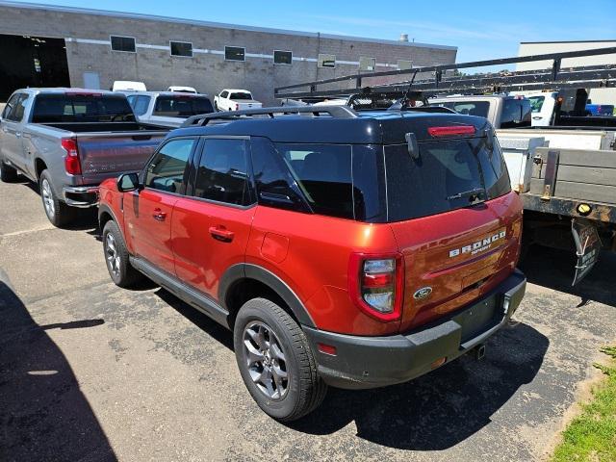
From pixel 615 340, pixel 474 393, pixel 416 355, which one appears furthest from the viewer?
pixel 615 340

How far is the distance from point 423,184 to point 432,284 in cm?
56

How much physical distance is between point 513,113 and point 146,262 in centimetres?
645

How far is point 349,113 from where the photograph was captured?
256cm

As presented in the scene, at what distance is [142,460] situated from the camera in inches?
101

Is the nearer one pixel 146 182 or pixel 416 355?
pixel 416 355

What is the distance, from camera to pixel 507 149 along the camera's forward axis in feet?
15.3

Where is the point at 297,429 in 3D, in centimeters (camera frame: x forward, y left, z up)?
(285, 6, -128)

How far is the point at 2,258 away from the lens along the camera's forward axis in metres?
5.72

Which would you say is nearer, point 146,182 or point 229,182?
point 229,182

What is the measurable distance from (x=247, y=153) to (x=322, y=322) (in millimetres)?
1253

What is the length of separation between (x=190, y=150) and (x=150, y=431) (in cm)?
206

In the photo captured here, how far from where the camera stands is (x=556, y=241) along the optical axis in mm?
4934

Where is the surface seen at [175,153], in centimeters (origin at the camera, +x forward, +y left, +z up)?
(380, 113, 66)

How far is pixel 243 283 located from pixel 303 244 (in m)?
0.77

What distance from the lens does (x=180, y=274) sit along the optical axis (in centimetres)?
369

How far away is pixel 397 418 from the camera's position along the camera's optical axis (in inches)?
116

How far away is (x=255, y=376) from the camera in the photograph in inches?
119

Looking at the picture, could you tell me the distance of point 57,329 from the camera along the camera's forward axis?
400 centimetres

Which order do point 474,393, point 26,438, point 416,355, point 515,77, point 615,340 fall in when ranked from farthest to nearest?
point 515,77
point 615,340
point 474,393
point 26,438
point 416,355

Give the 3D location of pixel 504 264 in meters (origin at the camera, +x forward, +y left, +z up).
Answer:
(3.04, -1.35, -0.23)

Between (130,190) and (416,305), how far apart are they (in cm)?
298

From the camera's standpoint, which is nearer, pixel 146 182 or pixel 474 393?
pixel 474 393
